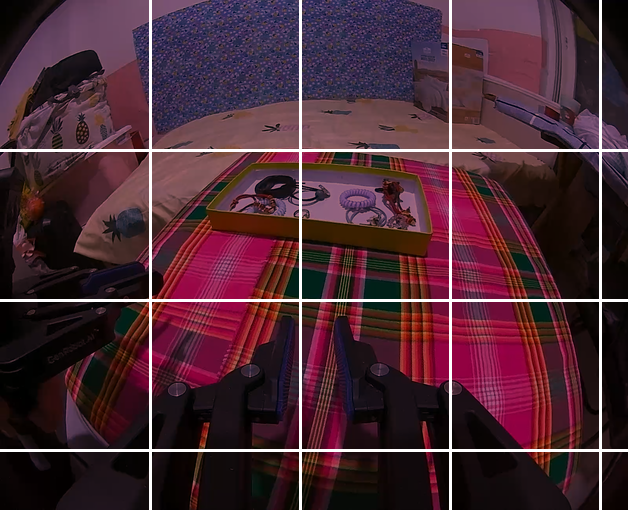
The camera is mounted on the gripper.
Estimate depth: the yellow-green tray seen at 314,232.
271 millimeters
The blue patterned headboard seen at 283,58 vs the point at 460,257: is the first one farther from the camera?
Yes
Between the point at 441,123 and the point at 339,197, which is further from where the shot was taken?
The point at 441,123
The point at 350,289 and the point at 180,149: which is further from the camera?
The point at 180,149
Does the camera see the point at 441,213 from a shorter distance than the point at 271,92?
Yes
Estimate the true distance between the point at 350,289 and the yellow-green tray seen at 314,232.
80 millimeters
